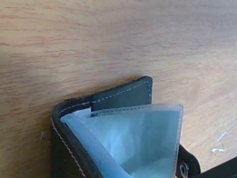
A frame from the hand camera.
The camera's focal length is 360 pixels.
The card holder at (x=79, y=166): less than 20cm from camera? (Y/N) Y
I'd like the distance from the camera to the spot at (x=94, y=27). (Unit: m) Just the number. 0.162
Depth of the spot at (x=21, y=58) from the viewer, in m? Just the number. 0.129
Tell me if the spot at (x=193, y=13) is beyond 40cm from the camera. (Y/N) N
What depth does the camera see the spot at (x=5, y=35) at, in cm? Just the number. 12.1
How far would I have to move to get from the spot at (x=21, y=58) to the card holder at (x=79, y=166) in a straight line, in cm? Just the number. 4.7
